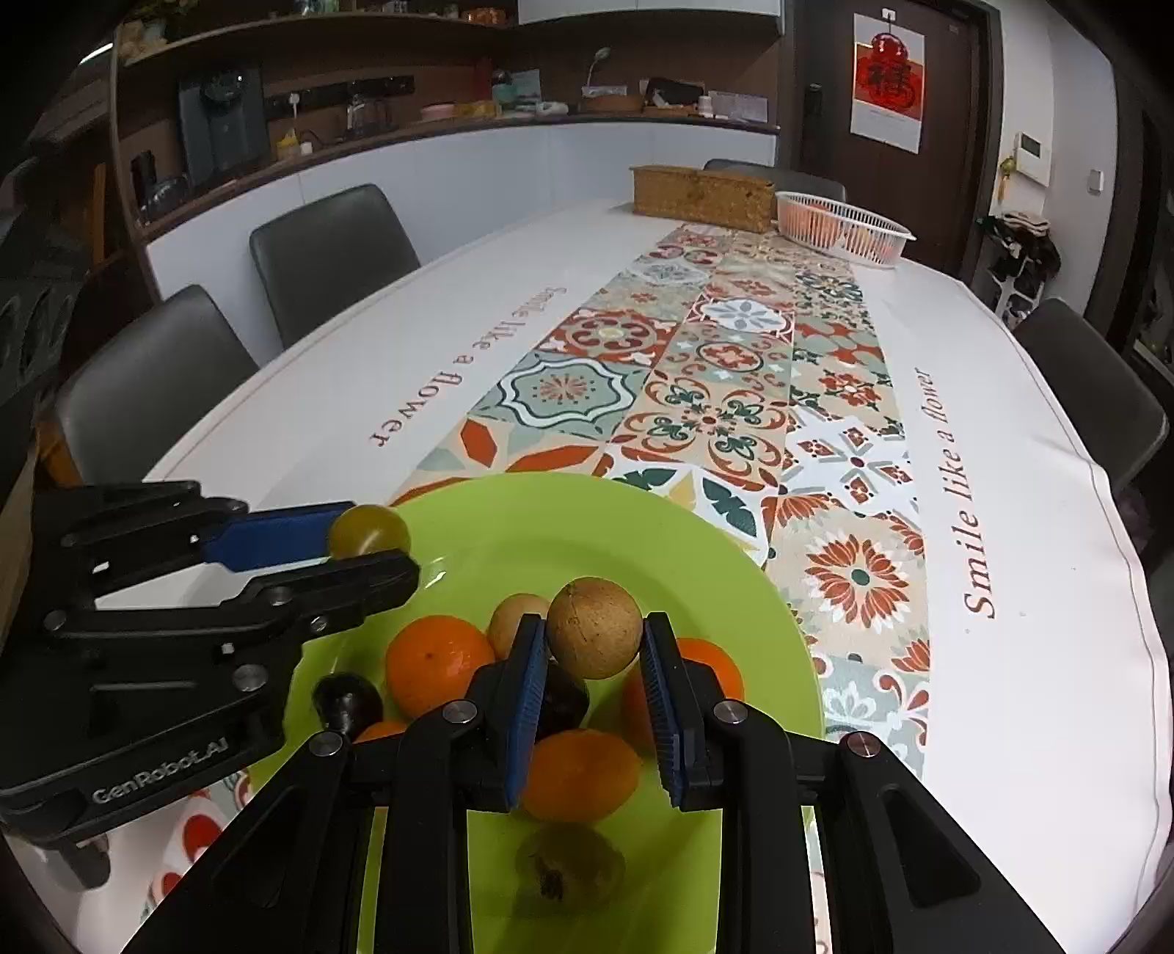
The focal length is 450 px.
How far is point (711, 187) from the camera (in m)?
0.637
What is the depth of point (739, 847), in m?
0.047
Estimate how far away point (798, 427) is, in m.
0.273
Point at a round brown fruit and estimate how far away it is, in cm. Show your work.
Position in the image: (593, 621)
Endpoints: (594, 577), (594, 678)
Size in pixels = 678 − 577 = 101 px
Actual size ≈ 2.6 cm
Depth = focal length × actual size ÷ size in pixels = 450 × 2.6 ÷ 101 = 11.6 cm
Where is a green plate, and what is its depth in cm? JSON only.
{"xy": [491, 538], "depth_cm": 20.0}
